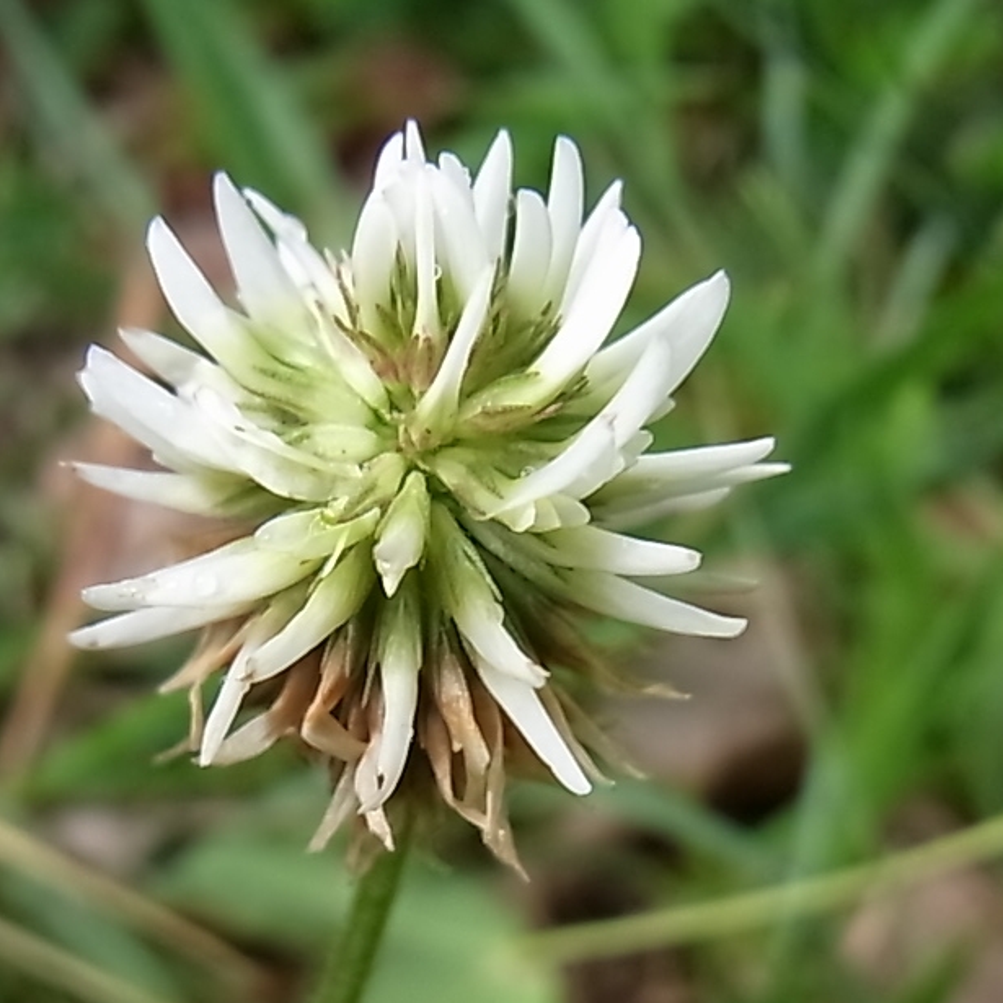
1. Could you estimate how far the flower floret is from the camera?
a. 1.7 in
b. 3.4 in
b
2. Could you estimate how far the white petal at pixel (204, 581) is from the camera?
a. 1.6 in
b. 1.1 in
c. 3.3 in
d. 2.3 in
c
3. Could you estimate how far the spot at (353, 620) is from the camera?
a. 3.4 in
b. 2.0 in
a
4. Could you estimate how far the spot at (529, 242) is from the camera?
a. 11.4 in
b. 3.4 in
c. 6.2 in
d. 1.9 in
b
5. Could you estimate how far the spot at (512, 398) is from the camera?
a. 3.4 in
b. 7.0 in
a
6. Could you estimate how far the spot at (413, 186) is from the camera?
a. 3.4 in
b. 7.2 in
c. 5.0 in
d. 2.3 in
a
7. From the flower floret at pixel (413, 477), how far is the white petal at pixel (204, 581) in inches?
0.3 in
